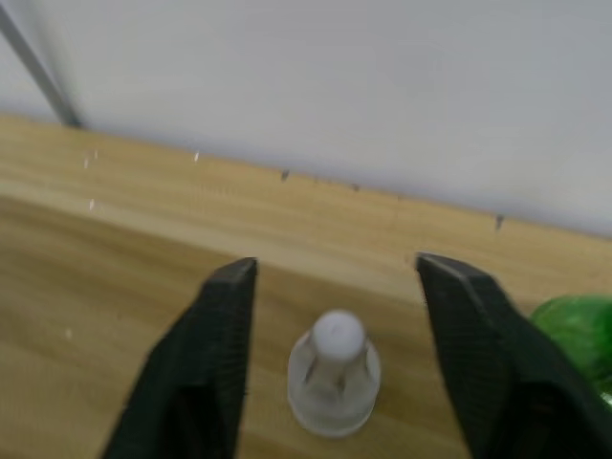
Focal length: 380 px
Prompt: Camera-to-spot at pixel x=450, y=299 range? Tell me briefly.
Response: The camera is 3.2 in from the spot at pixel x=450, y=299.

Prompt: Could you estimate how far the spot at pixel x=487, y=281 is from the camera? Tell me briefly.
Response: It's 3.1 in away.

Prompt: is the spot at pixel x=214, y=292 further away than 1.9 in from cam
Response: yes

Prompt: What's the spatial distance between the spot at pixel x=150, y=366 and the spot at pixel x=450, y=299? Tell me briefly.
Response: Somewhere around 2.4 in.

